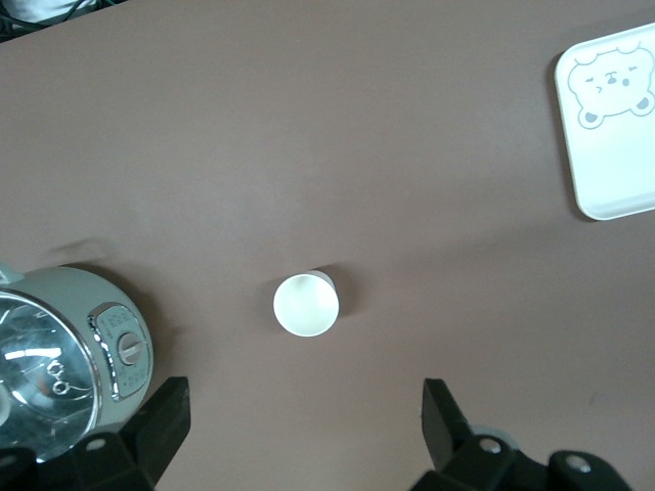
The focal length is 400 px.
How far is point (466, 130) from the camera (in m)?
0.512
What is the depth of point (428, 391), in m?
0.140
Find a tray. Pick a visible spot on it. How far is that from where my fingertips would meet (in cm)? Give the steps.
Where the fingertips would meet: at (305, 399), depth ≈ 16.4 cm
Tray: at (604, 76), depth ≈ 48.9 cm
Ahead = object depth - fingertip depth = 48.9 - 16.4 = 32.5 cm
Right of the fingertips ≈ 35.1 cm
Down from the fingertips ≈ -27.8 cm
Straight-line distance = √(ahead² + right² + down²) = √(32.5² + 35.1² + (-27.8)²) = 55.3 cm
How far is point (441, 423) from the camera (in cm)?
12.2
